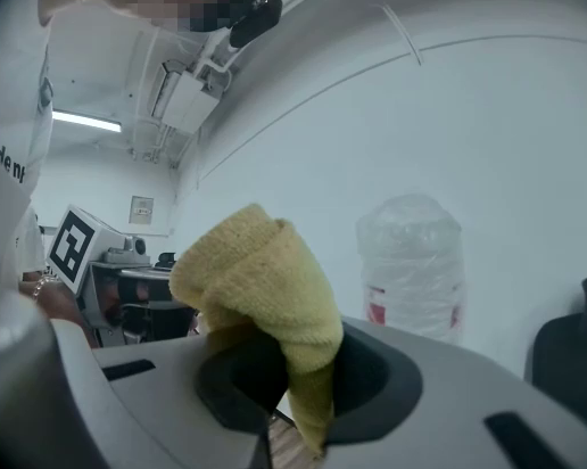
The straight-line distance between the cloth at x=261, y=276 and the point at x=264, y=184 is 108.5 cm.
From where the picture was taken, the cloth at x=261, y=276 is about 7.0 cm away.
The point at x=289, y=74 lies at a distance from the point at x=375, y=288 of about 147.1 cm.
